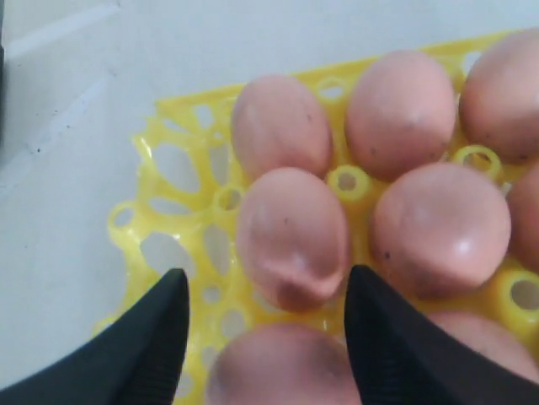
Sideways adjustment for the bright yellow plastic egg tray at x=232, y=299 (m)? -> 0.013 to the left
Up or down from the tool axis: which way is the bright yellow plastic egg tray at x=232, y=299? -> down
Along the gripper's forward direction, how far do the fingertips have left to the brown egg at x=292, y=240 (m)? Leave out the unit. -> 0.017
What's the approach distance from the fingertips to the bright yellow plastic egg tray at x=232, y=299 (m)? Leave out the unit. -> 0.035
